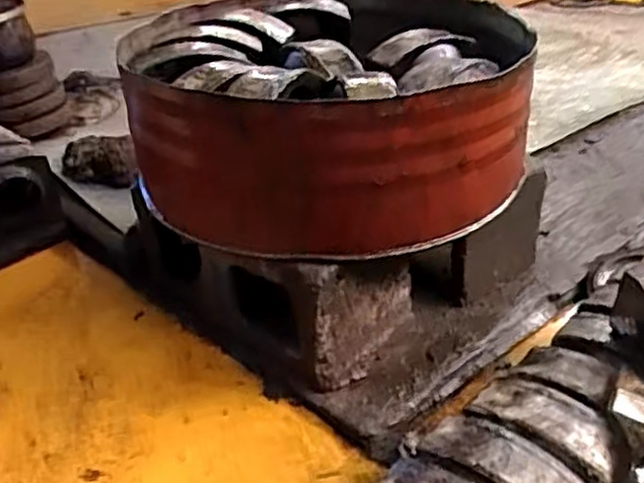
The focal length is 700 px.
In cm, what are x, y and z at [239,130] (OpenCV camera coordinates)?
(-9.3, -12.6, 79.9)

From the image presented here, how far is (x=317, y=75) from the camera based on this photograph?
0.900 metres

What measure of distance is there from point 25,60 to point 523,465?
69.56 inches

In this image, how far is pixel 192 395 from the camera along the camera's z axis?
96.9cm

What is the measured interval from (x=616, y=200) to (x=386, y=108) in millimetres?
738

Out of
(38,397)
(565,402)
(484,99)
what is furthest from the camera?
(38,397)

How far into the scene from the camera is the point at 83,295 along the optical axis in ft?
4.000

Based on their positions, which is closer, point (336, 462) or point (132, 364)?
point (336, 462)

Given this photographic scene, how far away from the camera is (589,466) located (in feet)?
1.999

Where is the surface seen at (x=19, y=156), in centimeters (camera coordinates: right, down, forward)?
(-55.8, -15.8, 132.8)

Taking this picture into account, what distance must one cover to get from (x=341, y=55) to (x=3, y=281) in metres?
0.761

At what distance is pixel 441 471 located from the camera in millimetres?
612

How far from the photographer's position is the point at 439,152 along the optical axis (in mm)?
791

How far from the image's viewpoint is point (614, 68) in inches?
71.98

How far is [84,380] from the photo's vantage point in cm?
102.7

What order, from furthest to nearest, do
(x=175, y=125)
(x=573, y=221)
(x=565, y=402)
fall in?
(x=573, y=221) > (x=175, y=125) > (x=565, y=402)

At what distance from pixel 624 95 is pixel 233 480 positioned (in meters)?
1.372

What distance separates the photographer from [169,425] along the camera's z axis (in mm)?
926

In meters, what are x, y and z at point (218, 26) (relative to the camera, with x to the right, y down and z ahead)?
(-0.166, -0.346, 1.128)

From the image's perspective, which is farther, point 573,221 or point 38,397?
point 573,221

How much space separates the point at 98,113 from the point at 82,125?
0.159 metres

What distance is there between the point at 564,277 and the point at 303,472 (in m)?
0.513
